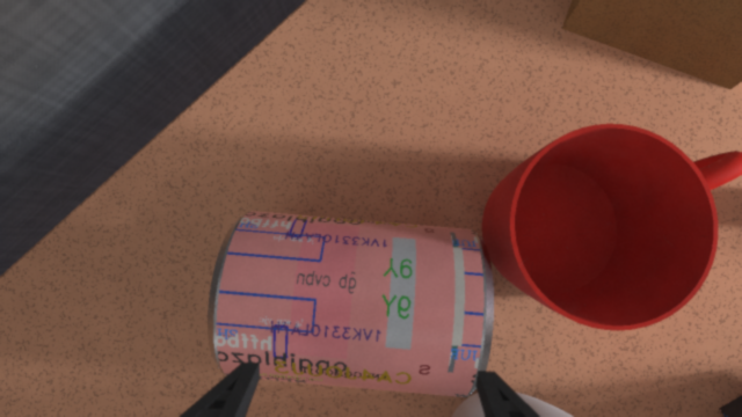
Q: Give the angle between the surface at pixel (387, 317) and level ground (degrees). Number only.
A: 1
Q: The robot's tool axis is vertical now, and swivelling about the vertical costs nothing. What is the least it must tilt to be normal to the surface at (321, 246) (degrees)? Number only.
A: 41
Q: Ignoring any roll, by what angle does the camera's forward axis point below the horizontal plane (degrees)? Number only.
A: 87
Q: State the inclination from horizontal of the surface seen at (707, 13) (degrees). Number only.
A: 70
